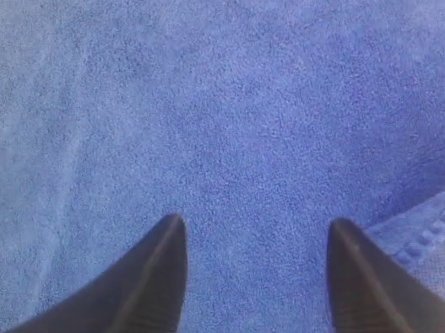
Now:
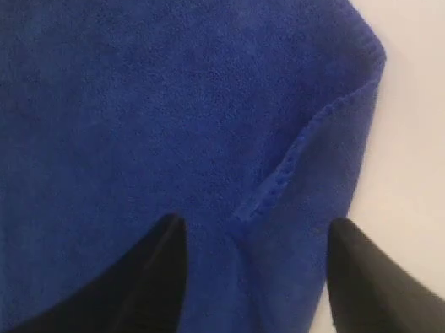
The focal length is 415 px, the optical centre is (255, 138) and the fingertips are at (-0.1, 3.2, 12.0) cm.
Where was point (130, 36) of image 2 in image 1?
[272, 3]
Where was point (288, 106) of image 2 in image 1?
out of view
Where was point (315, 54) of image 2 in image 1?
out of view
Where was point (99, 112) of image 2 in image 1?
[213, 78]
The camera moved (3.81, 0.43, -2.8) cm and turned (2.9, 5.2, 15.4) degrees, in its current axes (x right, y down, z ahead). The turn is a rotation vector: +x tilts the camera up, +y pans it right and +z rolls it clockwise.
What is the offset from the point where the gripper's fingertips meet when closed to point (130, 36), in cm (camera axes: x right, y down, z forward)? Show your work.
In image 1: (272, 3)
Lens distortion: small
With the camera's turn undone = (272, 3) rotated by (-2.9, -5.2, -15.4) degrees = (201, 30)
Disparity in x = 201 − 130 = 71 px
Pixels from centre = 201 − 255 = -54 px
Depth = (focal length × move right − pixels from centre × move ahead) / disparity = (415 × 3.81 − (-54) × (-2.8)) / 71 = (1581.15 − 151.2) / 71 = 1429.95 / 71 = 20.1 cm
Right of the camera = (x − centre x) × depth / focal length = (130 − 255) × 20.1 / 415 = -6.1 cm
Down from the camera = (y − centre y) × depth / focal length = (36 − 138) × 20.1 / 415 = -4.9 cm
Offset = (right, down, depth) − fingertips = (-6.1, -4.9, 20.1) − (-0.1, 3.2, 12.0) = (-6.0, -8.1, 8.1) cm
Is that point where the fingertips would close? no
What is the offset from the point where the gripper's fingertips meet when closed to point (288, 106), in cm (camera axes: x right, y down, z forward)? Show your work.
In image 1: out of view, so can't triangulate
Depth by eye ≈ 18.4 cm
Right of the camera = (x − centre x) × depth / focal length = (288 − 255) × 18.4 / 415 = 1.5 cm
Down from the camera = (y − centre y) × depth / focal length = (106 − 138) × 18.4 / 415 = -1.4 cm
Offset = (right, down, depth) − fingertips = (1.5, -1.4, 18.4) − (-0.1, 3.2, 12.0) = (1.6, -4.6, 6.4) cm
Is that point where the fingertips would close? no
